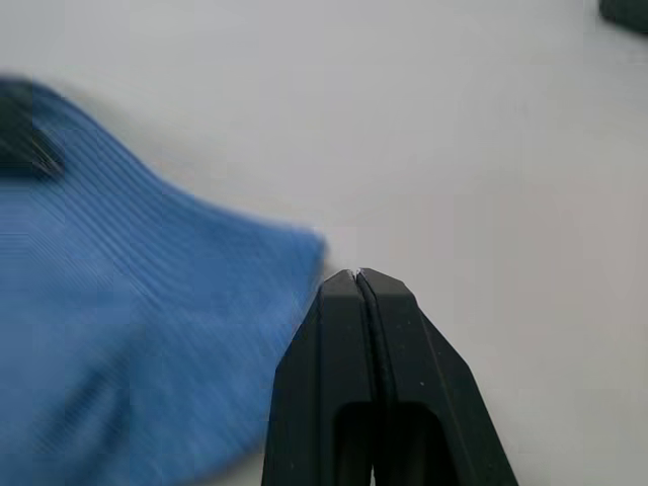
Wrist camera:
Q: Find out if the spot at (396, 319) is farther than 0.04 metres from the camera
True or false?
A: True.
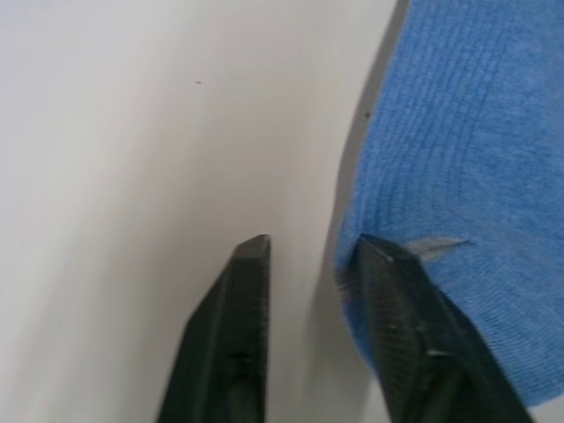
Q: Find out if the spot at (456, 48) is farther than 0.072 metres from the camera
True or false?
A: True.
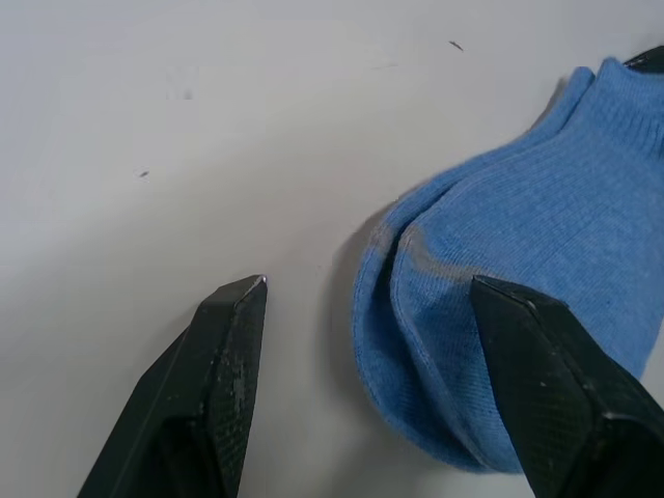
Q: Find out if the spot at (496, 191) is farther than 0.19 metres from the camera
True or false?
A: False.
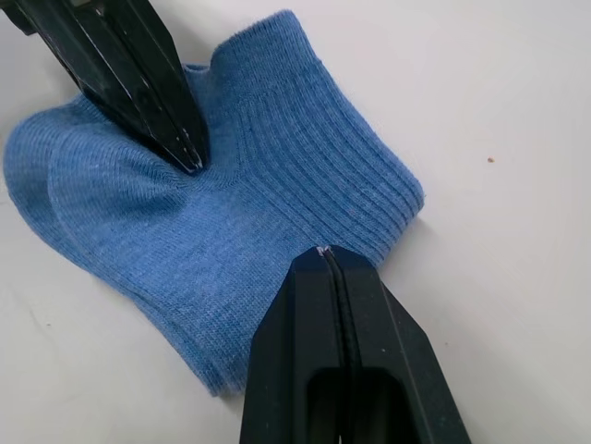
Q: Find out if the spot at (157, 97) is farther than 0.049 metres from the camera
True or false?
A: True.
